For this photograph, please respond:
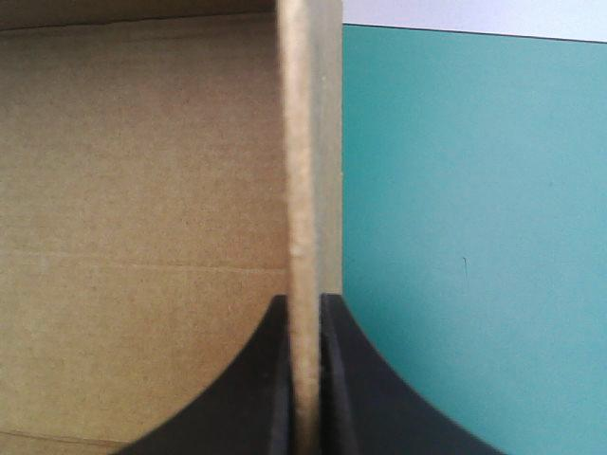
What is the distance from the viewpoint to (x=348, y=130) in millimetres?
418

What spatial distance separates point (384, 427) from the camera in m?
0.07

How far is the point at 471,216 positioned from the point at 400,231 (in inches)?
2.14

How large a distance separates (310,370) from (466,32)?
40.0 cm

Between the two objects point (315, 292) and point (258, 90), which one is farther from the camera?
point (258, 90)

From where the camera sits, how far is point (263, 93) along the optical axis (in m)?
0.17

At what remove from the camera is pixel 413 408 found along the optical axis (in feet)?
0.24

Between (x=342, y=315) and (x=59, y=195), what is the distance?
0.13m

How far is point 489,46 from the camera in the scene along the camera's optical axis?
1.316 ft

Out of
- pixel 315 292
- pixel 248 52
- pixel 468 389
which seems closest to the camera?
pixel 315 292

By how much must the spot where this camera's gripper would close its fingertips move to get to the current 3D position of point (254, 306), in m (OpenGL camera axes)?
(-0.019, -0.006, -0.052)

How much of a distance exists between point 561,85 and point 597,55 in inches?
1.49

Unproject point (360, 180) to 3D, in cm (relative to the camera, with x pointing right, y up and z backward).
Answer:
(5.0, 2.1, -39.8)

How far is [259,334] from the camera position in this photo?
0.316ft

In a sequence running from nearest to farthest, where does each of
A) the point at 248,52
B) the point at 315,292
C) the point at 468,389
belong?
the point at 315,292, the point at 248,52, the point at 468,389

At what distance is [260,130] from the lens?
17.0 centimetres

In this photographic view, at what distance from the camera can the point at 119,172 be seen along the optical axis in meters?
0.18

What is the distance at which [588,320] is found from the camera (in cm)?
31.4

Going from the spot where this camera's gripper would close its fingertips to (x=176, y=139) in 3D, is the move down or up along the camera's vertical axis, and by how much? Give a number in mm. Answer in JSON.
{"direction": "up", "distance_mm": 56}

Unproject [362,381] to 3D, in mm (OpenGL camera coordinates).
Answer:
(10, -30, -80)

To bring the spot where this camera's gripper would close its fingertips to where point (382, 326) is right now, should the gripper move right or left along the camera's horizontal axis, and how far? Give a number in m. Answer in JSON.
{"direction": "right", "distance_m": 0.058}

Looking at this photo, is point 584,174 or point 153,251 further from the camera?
point 584,174

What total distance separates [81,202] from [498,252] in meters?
0.28

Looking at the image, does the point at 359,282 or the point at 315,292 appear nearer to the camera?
the point at 315,292

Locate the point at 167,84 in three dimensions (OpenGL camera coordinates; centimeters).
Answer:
(-4.9, 4.4, -17.2)

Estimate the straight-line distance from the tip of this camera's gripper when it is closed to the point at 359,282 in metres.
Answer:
0.25

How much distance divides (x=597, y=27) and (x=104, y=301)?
0.41 meters
